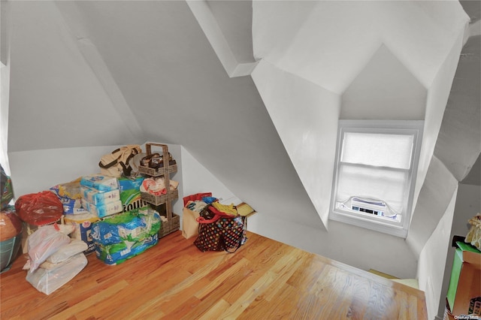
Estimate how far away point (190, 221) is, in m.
2.40
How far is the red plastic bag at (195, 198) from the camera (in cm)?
261.6
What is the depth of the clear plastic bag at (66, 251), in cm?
178.7
